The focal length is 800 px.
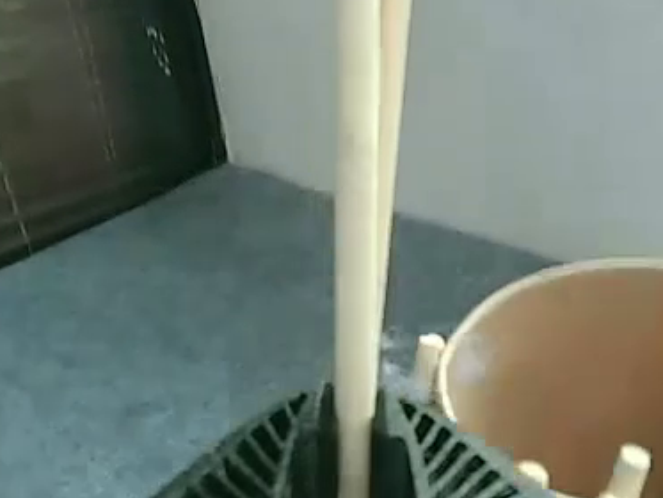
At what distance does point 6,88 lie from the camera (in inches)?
26.13

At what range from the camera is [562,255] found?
0.571 metres

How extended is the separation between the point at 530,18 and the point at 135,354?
0.332 meters

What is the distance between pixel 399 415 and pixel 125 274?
53.2 centimetres

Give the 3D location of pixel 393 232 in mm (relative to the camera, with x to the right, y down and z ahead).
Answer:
(49, -13, 635)

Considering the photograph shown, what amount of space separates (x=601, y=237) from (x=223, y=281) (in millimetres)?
272

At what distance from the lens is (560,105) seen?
520mm

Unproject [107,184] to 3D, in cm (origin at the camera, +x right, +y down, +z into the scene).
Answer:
(-19.8, -5.8, 74.2)

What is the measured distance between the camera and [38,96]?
0.683 meters

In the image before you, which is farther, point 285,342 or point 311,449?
point 285,342

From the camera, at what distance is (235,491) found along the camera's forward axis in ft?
0.328

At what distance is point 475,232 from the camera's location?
620 mm

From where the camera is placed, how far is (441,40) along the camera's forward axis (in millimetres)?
566

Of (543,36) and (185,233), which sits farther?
(185,233)

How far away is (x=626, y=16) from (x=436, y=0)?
144 mm

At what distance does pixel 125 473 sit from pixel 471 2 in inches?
14.26

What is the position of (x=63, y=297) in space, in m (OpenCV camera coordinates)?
(-0.192, 0.035, 0.607)

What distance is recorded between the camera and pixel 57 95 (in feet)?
2.274

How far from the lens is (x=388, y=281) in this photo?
0.564m

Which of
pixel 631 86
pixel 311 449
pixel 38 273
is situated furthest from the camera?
pixel 38 273

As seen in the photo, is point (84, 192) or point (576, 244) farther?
point (84, 192)

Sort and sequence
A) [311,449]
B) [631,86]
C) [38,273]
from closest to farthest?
[311,449], [631,86], [38,273]

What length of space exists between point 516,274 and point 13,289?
1.223 feet
